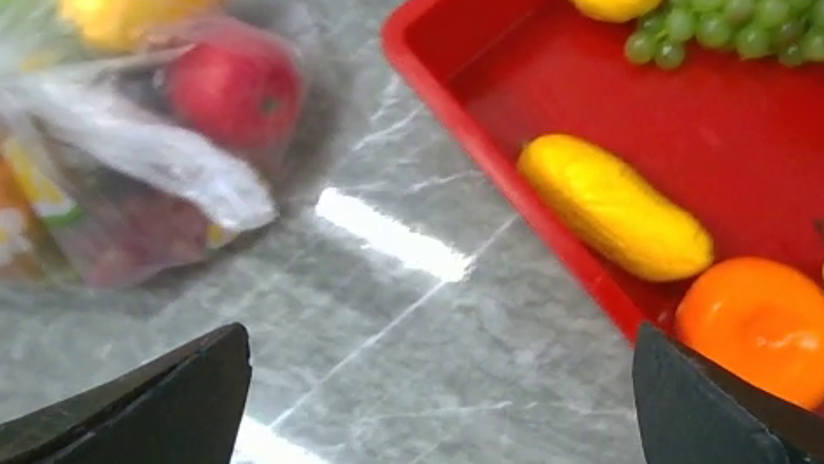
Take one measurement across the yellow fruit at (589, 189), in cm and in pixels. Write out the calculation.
True size ≈ 11.6 cm
Edges: (530, 143), (695, 274)
Size in pixels = √((695 - 530)² + (274 - 143)²) = 211 px
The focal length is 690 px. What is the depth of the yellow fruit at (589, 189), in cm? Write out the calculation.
Depth = focal length · true size / size in pixels = 690 · 11.6 / 211 = 37.9 cm
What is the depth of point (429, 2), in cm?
38.1
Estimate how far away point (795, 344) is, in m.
0.34
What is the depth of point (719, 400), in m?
0.10
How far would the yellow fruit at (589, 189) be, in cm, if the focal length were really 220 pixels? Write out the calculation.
Depth = focal length · true size / size in pixels = 220 · 11.6 / 211 = 12.1 cm
